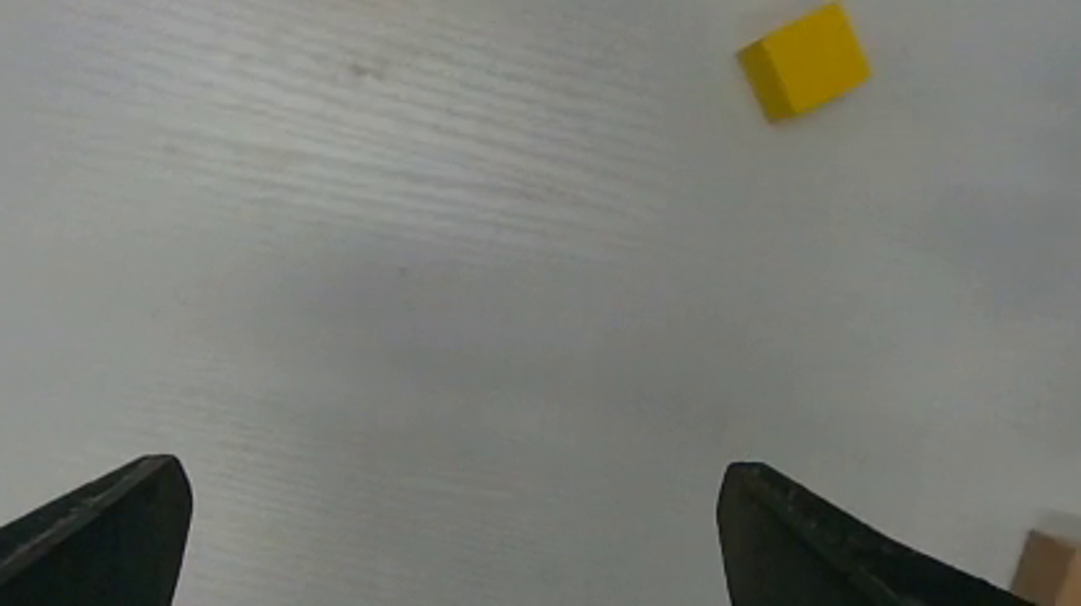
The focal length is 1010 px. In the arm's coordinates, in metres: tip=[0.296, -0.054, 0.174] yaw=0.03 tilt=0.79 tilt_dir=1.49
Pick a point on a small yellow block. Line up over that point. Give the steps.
Small yellow block: pixel (804, 65)
Going straight down, the gripper lands at: (416, 371)
Offset right in the picture ≈ 0.109 m
Offset up in the picture ≈ 0.090 m
Picture right, in the arm's axes = (cos(yaw), sin(yaw)) = (cos(0.03), sin(0.03)) = (1.000, 0.030)
Picture up, in the arm's axes = (-sin(yaw), cos(yaw)) = (-0.030, 1.000)
Move = offset right × picture right + offset up × picture up = 0.109 × (1.000, 0.030) + 0.090 × (-0.030, 1.000) = (0.106, 0.093) m
Goal = tip + move = (0.296, -0.054) + (0.106, 0.093) = (0.402, 0.039) m
Length of the move = √(0.106² + 0.093²) = 0.141 m
Lined up before the move (within 0.02 m)? 0.141 ≥ 0.02, so no
